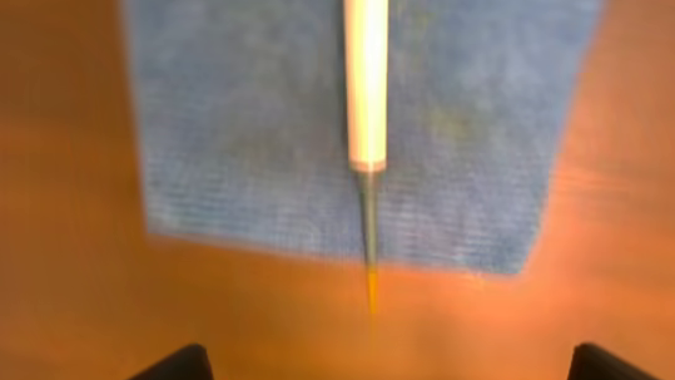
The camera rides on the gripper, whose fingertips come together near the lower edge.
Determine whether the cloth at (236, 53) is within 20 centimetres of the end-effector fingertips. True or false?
False

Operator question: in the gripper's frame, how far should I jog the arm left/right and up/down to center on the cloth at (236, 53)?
Left by 11.1 centimetres, up by 5.3 centimetres

